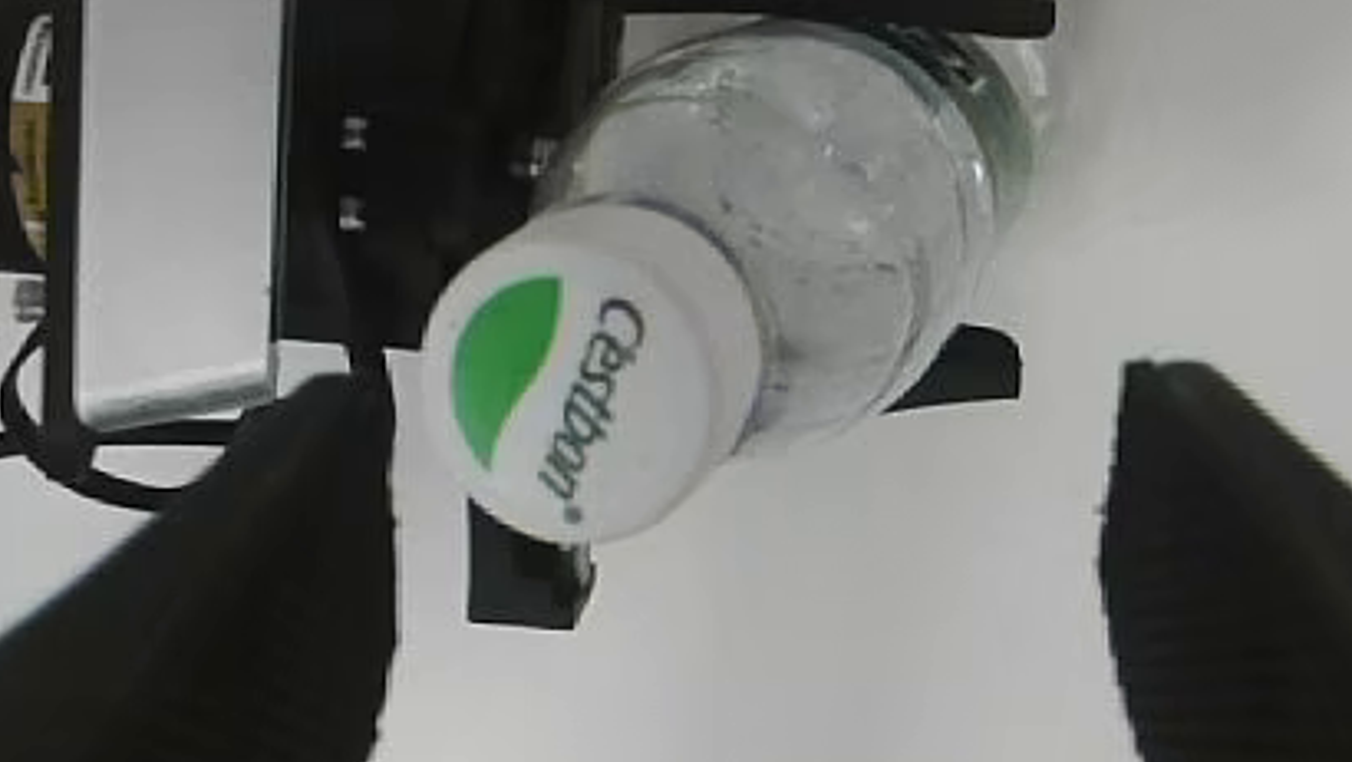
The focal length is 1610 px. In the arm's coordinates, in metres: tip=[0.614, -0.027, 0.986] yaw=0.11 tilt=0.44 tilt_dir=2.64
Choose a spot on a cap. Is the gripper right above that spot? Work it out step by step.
Cap: pixel (572, 394)
Going straight down, the gripper lands at: (1114, 101)
Offset right in the image ≈ -0.023 m
Offset up in the image ≈ 0.000 m
Image right, in the arm's axes = (cos(yaw), sin(yaw)) = (cos(0.11), sin(0.11)) = (0.994, 0.110)
Image up, in the arm's axes = (-sin(yaw), cos(yaw)) = (-0.110, 0.994)
Move = offset right × image right + offset up × image up = -0.023 × (0.994, 0.110) + 0.000 × (-0.110, 0.994) = (-0.023, -0.003) m
New position = tip + move = (0.614, -0.027) + (-0.023, -0.003) = (0.591, -0.030) m
Distance to move = √((-0.023)² + (-0.003)²) = 0.023 m
Lined up (within 0.02 m)? 0.023 ≥ 0.02, so no
